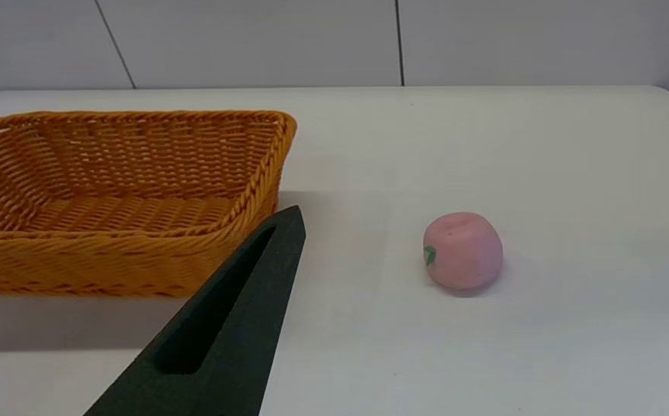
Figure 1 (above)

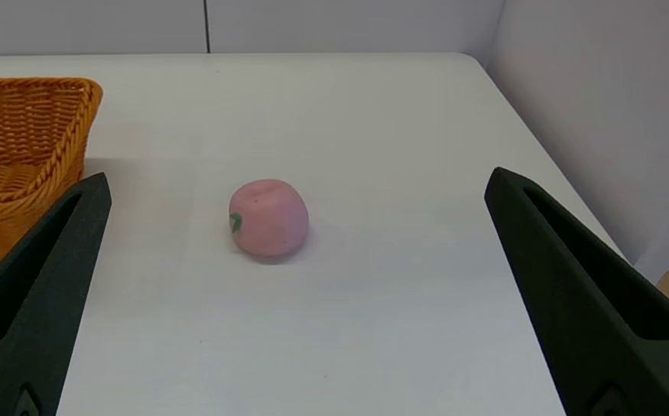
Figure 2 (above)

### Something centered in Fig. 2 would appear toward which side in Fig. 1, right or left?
right

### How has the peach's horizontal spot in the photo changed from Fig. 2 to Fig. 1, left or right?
right

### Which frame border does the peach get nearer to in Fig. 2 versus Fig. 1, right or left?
left

